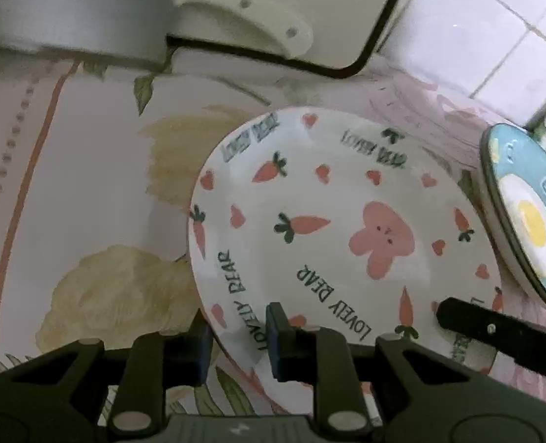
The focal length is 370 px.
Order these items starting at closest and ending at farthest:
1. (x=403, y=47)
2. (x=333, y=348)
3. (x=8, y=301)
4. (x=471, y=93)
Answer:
(x=333, y=348)
(x=8, y=301)
(x=403, y=47)
(x=471, y=93)

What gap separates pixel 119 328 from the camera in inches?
8.20

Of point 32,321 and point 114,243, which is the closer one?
point 32,321

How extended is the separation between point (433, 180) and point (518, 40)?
0.670 feet

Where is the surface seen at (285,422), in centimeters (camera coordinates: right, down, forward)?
(0.3, 3.7, 6.1)

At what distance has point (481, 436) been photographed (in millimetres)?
50

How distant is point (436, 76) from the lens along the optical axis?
0.323m

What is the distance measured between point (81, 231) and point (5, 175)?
8.2 centimetres

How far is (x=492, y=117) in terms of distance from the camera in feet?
1.170

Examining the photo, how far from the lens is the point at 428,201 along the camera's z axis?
9.39 inches

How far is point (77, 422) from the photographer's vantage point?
0.051 meters

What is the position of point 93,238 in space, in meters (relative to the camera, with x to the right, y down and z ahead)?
(-0.122, 0.011, 0.231)

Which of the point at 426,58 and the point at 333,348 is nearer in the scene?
the point at 333,348

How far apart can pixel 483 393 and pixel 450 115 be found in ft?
1.243

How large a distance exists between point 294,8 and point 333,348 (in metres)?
0.257

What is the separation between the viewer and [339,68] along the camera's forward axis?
1.028 feet

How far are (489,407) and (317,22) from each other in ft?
0.947

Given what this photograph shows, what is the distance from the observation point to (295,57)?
30.0cm

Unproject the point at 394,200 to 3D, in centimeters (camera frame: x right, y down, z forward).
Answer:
(8.2, -1.4, 24.1)

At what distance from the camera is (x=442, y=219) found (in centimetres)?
23.5

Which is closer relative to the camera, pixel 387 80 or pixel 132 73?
pixel 132 73

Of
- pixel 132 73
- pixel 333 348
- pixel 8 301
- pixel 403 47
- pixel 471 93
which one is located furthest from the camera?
pixel 471 93

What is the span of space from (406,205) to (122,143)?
0.700ft
